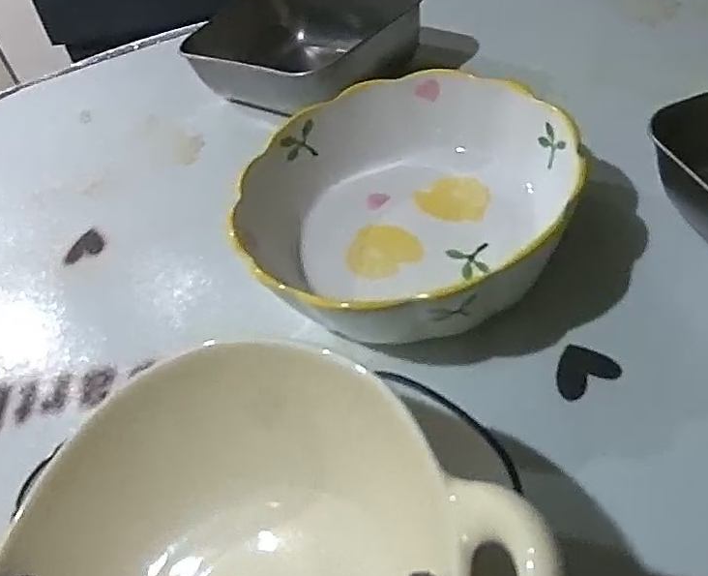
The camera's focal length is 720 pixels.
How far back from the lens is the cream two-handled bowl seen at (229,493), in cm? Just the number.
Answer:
21.0
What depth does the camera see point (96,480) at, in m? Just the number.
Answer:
0.212
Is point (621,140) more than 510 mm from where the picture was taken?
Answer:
no
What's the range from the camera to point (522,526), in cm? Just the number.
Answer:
12.7
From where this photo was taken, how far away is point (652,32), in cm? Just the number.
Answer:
40.9
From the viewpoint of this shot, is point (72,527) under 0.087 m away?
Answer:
no
